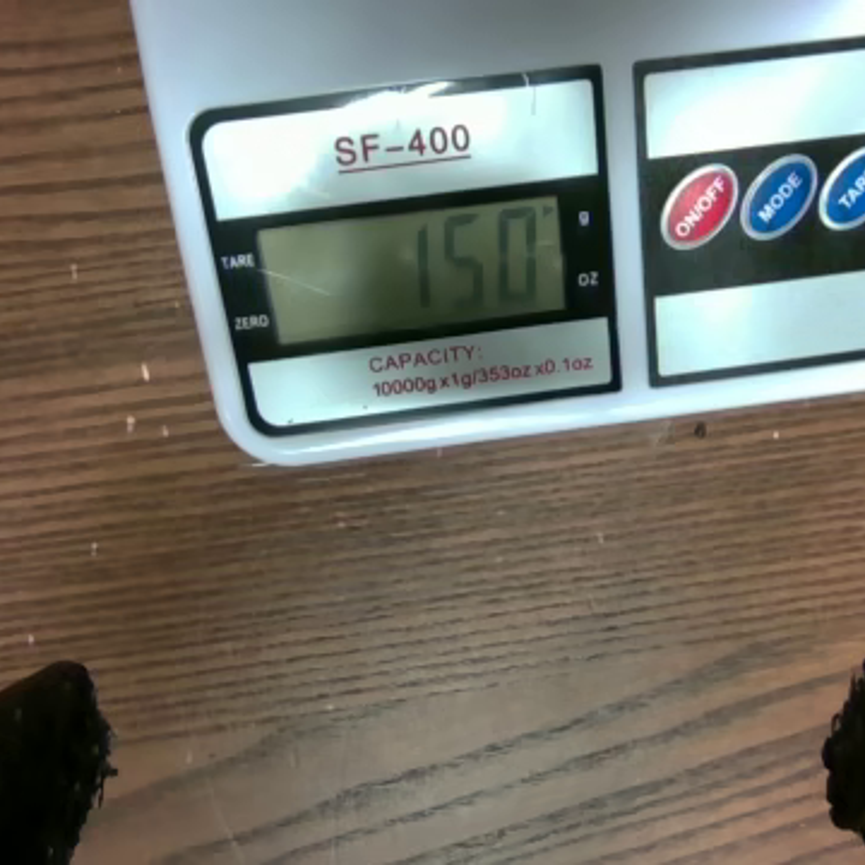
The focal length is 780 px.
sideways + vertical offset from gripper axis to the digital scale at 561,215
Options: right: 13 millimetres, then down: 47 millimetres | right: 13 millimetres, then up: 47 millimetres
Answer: right: 13 millimetres, then up: 47 millimetres
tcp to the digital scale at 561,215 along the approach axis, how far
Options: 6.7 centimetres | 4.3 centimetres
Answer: 6.7 centimetres
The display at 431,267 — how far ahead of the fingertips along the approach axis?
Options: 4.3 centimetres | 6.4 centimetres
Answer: 6.4 centimetres
